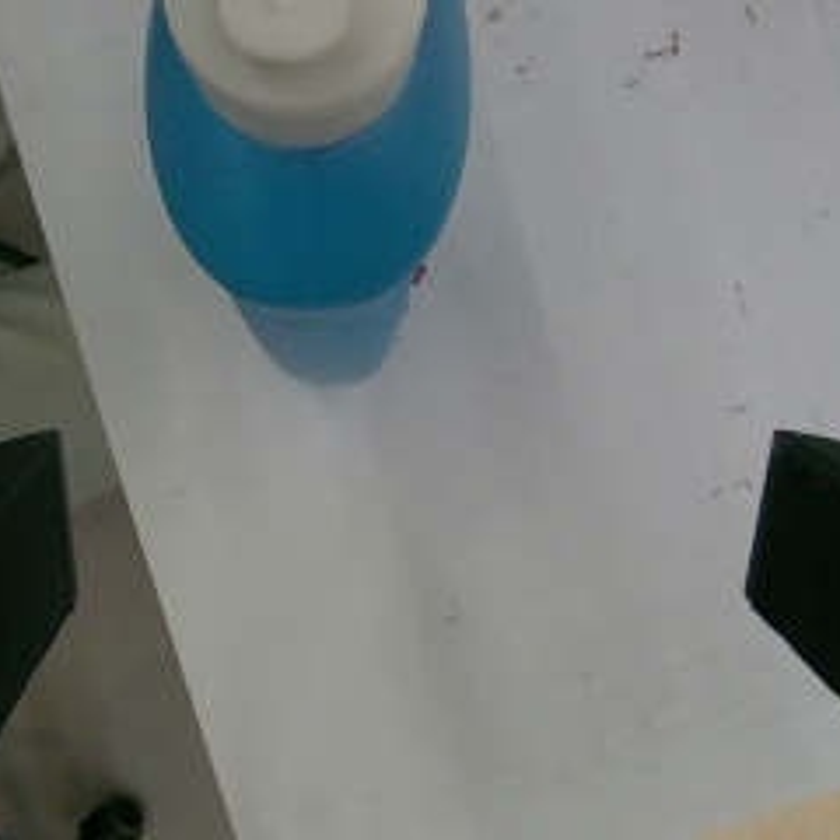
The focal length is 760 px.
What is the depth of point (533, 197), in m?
0.282
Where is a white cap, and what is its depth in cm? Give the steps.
Position in the image: (299, 61)
Edge pixels: (194, 73), (407, 73)
Apparent size = 407 - 194 = 213 px
Physical size ≈ 2.7 cm
Depth = focal length × physical size / apparent size = 760 × 2.7 / 213 = 9.6 cm
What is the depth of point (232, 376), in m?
0.283
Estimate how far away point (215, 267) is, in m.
0.128
